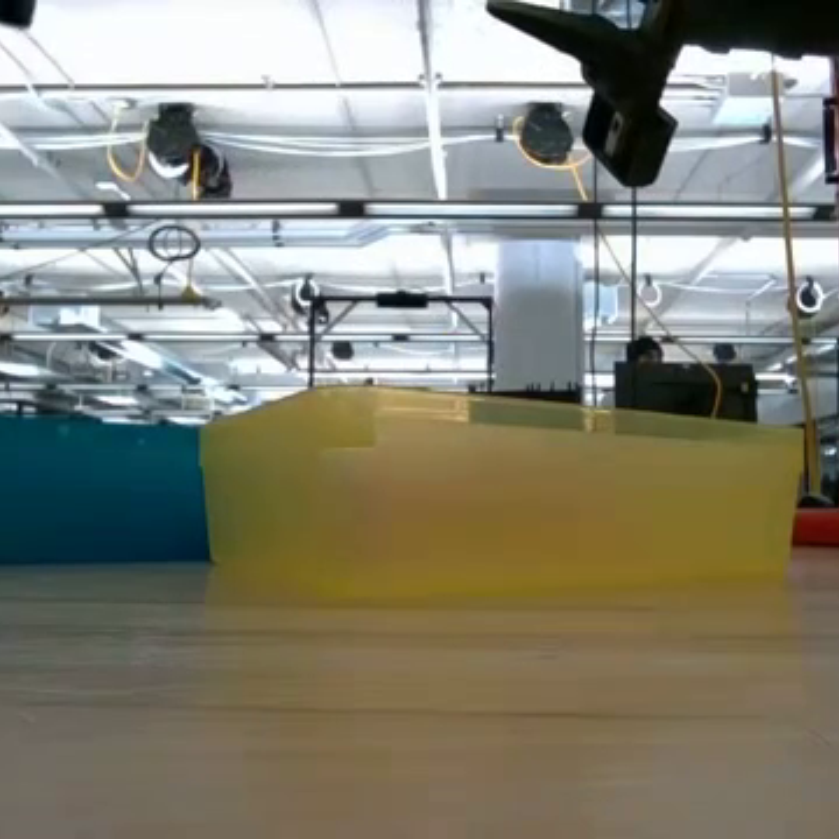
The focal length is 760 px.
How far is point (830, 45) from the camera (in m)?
0.359
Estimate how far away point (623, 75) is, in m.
0.333
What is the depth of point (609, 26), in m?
0.339
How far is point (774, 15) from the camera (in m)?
0.333
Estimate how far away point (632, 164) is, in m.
0.362
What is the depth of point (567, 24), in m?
0.320
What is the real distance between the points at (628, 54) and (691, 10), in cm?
4.9
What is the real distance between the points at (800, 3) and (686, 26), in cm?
4.8
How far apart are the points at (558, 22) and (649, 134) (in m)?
0.067
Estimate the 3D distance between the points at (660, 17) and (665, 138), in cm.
5.2
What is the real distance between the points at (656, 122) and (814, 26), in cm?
8.2
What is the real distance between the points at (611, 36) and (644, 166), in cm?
6.2
